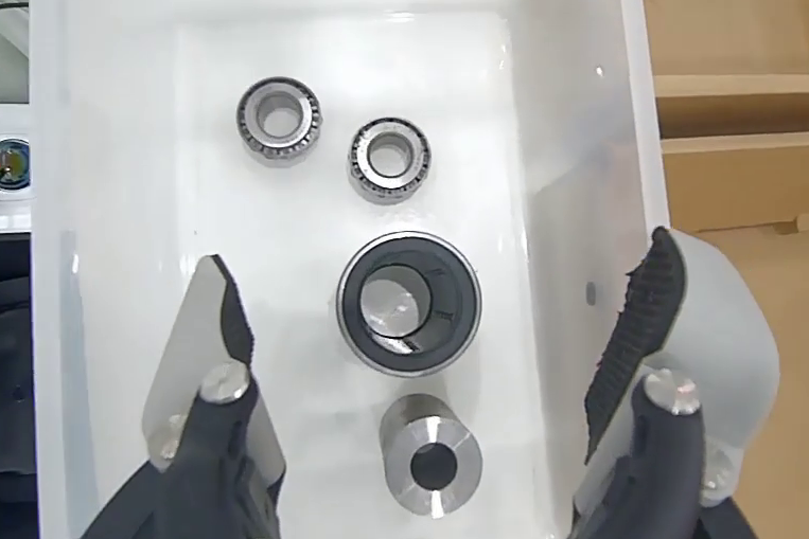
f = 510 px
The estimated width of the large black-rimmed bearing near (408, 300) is 0.050 m.
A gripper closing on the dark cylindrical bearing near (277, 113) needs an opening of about 0.038 m.
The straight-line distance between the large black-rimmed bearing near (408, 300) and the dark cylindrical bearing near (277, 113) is 0.109 m.
